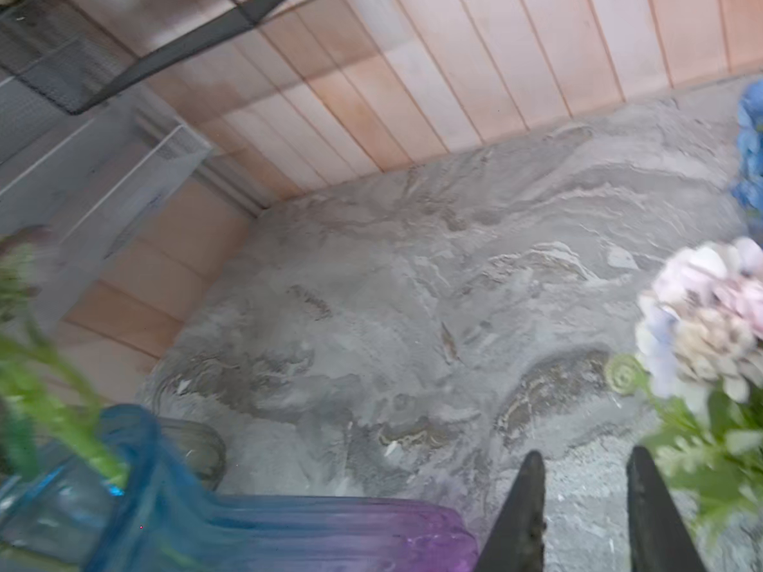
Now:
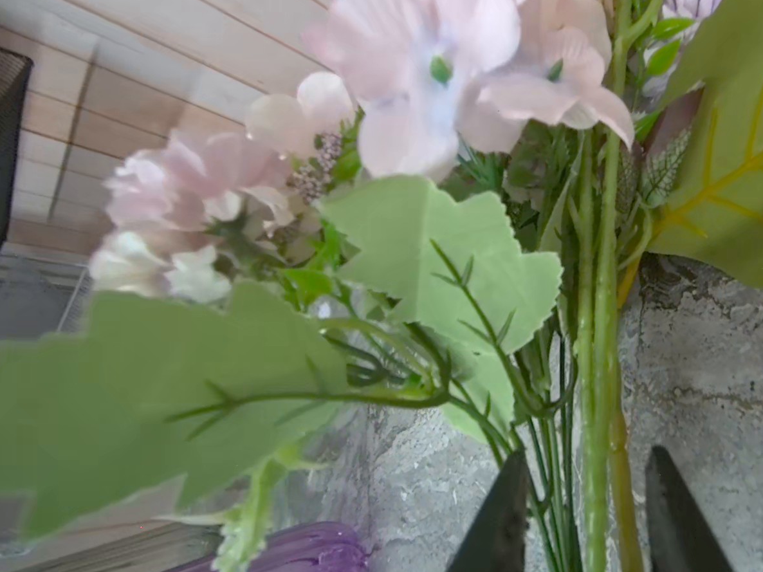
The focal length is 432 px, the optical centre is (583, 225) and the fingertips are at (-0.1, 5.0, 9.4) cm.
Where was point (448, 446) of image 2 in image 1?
[609, 497]
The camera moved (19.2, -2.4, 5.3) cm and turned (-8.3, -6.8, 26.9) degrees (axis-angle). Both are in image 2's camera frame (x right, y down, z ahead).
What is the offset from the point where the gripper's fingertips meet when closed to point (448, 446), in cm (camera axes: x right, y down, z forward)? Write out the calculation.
In image 1: (609, 497)
Lens distortion: small
With the camera's turn undone = (609, 497) rotated by (8.3, 6.8, -26.9) degrees = (758, 375)
Parallax in x = 758 − 448 = 310 px
Pixels from centre = 758 − 583 = 175 px
Depth = (focal length × move right − pixels from centre × move ahead) / parallax = (432 × 19.2 − 175 × 5.3) / 310 = (8294.4 − 927.5) / 310 = 7366.9 / 310 = 23.8 cm
Right of the camera ≈ -7.4 cm
Down from the camera ≈ 11.4 cm
Offset = (right, down, depth) − fingertips = (-7.4, 11.4, 23.8) − (-0.1, 5.0, 9.4) = (-7.3, 6.4, 14.4) cm
Between the fingers? no
